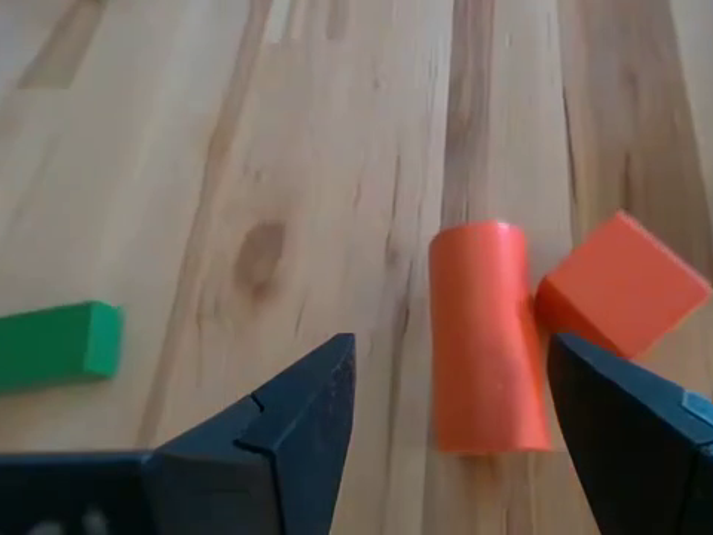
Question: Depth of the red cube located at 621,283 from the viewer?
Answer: 11.5 cm.

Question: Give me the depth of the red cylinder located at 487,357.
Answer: It's 11.8 cm away.

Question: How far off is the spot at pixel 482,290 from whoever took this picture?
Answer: It's about 12.5 cm away.

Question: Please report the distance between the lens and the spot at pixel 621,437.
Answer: Depth: 7.2 cm.

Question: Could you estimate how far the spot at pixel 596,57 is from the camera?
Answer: 17.8 cm.

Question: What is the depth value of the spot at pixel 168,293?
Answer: About 18.1 cm.

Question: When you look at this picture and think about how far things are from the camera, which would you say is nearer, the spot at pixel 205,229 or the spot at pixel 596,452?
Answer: The spot at pixel 596,452, it seems.

